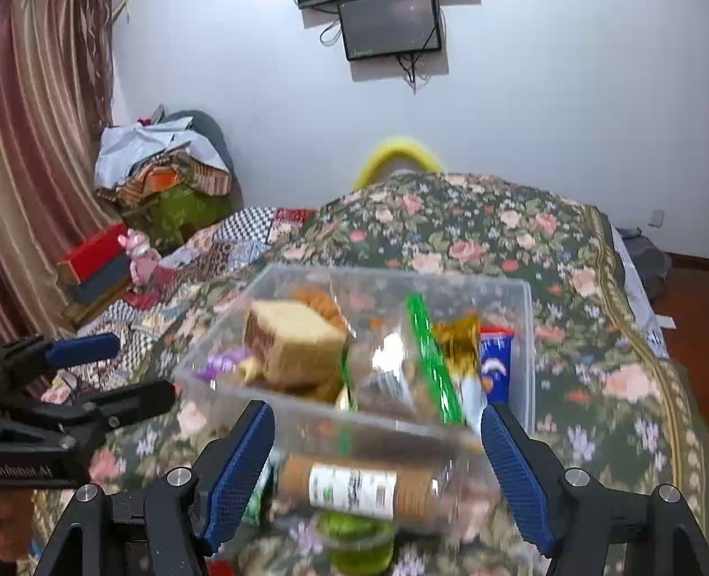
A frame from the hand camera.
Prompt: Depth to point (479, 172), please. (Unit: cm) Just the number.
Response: 141.9

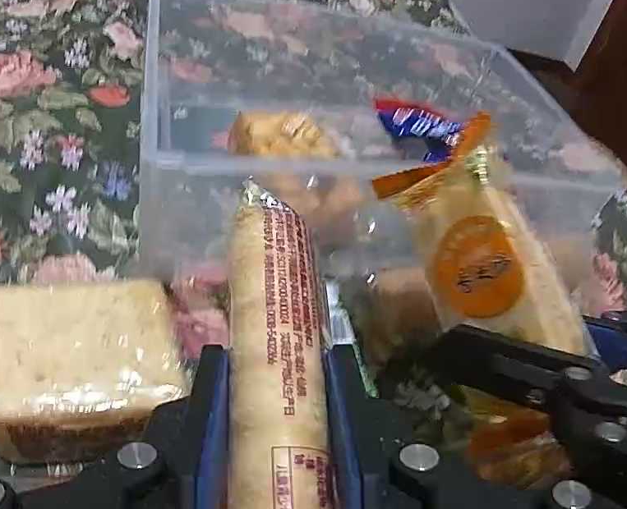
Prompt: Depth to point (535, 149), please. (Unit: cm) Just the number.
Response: 30.8

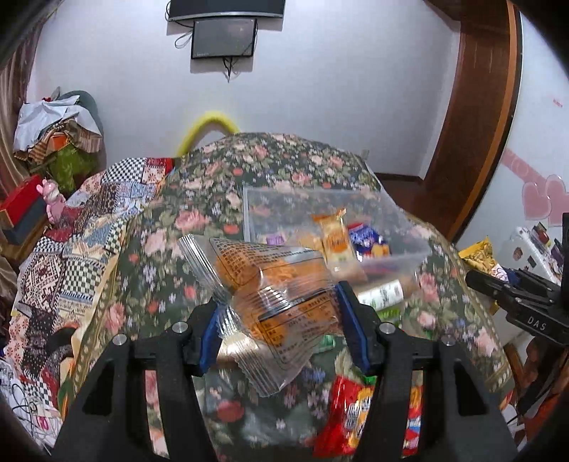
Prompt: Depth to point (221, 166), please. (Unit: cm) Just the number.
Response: 55.8

